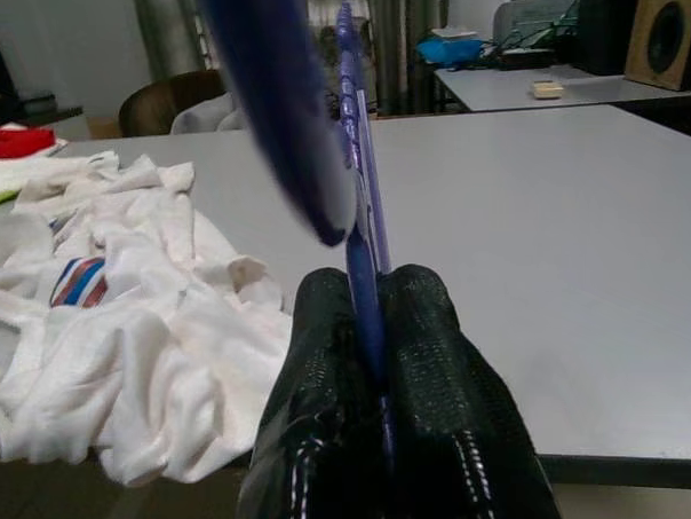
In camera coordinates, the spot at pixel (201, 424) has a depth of 20.0 cm.
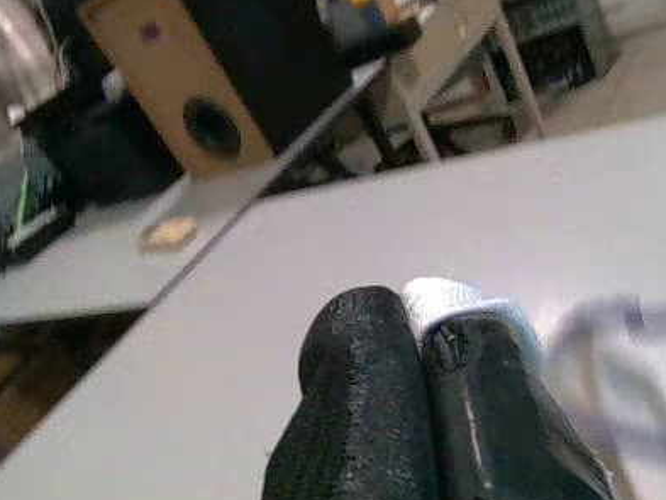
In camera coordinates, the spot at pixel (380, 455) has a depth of 6.2 cm.
